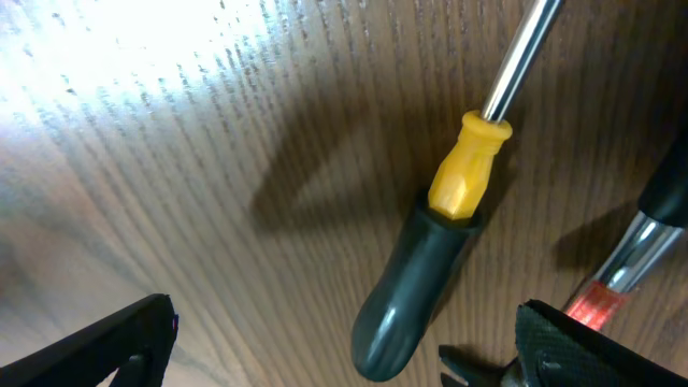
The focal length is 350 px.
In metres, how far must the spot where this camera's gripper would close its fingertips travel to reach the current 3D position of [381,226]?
0.028

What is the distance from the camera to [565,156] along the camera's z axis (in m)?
0.085

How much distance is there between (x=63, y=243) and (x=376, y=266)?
4.58 inches

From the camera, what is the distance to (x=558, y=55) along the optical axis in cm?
7.2

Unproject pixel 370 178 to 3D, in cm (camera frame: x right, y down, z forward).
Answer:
(0.6, -0.4, 9.6)

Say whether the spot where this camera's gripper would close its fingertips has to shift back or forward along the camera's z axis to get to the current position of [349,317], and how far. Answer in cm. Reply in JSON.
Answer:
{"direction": "forward", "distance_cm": 3.9}

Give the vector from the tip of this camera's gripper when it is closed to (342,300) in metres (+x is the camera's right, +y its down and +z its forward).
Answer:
(-0.001, 0.005, 0.034)

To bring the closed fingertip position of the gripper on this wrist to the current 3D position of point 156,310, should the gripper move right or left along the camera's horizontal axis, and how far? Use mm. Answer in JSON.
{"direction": "left", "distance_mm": 47}

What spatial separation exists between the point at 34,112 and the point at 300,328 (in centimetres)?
11.3

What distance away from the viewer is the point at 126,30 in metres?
0.080

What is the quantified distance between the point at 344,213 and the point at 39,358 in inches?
2.85

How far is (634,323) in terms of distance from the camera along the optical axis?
118 millimetres

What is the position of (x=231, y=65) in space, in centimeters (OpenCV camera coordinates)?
(-2.7, -3.0, 8.2)

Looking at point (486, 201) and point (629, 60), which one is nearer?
point (629, 60)

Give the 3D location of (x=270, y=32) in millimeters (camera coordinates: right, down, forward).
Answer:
(-17, -36, 76)

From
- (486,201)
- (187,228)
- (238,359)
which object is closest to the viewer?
(486,201)

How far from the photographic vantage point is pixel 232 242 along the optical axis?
0.385 feet

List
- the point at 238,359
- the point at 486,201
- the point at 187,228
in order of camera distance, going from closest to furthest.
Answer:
the point at 486,201, the point at 187,228, the point at 238,359

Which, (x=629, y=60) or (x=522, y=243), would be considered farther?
(x=522, y=243)

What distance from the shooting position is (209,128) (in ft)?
0.303

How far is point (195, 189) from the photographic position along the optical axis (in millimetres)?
106

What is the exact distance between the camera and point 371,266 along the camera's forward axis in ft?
0.381

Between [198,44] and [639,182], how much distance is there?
0.369 feet

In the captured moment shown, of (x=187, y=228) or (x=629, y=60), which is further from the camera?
(x=187, y=228)

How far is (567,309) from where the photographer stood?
0.108 metres
